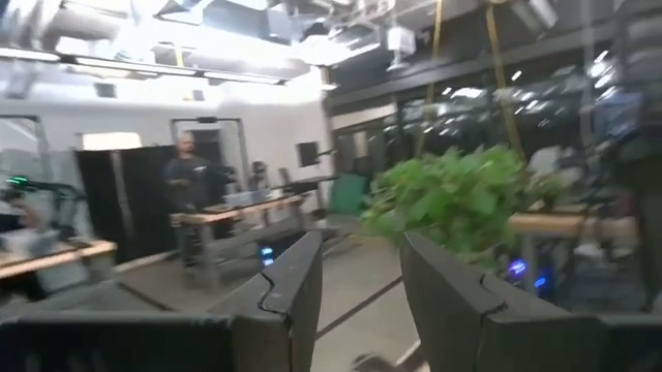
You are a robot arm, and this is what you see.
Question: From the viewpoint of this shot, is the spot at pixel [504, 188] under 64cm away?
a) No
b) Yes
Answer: b

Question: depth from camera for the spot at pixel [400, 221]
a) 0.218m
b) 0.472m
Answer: b

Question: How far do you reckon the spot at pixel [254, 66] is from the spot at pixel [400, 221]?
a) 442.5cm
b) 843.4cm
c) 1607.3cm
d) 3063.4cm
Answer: a

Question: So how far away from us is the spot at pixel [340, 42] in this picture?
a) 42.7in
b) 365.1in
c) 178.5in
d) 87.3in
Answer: c

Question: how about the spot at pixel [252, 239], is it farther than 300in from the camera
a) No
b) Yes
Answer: a

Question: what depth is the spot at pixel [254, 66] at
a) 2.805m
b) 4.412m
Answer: b

